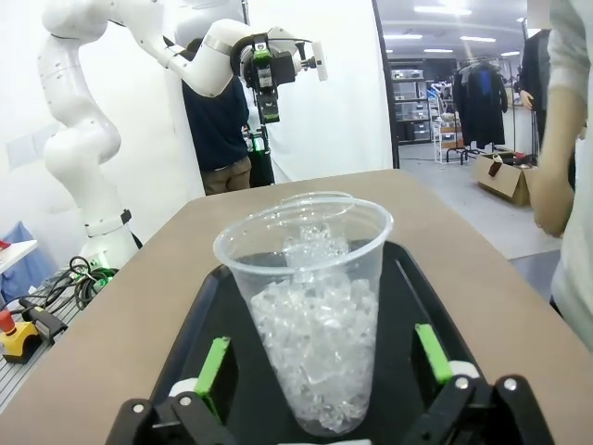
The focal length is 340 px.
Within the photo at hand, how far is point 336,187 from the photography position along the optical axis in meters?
0.745

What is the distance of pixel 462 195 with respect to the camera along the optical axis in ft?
10.019

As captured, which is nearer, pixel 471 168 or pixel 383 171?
pixel 383 171

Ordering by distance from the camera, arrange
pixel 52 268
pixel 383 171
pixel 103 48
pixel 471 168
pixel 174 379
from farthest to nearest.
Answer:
pixel 471 168 → pixel 52 268 → pixel 103 48 → pixel 383 171 → pixel 174 379

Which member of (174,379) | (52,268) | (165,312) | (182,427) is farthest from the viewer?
(52,268)

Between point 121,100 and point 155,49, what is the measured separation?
4.013 ft

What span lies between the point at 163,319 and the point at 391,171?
642 mm

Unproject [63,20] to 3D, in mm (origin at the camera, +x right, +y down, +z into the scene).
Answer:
(-486, -458, 502)

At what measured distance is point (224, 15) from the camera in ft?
11.781

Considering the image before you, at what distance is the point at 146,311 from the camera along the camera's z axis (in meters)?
0.388

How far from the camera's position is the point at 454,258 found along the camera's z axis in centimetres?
36.0

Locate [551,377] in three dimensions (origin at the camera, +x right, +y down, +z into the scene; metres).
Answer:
(0.191, 0.105, 0.175)

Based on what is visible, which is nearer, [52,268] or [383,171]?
[383,171]

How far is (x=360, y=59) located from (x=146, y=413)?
2.329m

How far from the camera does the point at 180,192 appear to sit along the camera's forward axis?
1.847m

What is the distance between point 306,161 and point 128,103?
1362mm

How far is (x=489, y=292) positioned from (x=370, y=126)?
2.101 metres

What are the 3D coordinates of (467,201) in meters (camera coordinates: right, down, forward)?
(1.679, -0.301, 2.881)

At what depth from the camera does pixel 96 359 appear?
307 millimetres

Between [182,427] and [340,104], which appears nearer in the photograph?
[182,427]

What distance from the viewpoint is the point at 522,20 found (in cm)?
333.7

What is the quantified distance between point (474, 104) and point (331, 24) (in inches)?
94.51

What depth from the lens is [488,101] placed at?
3.316 m
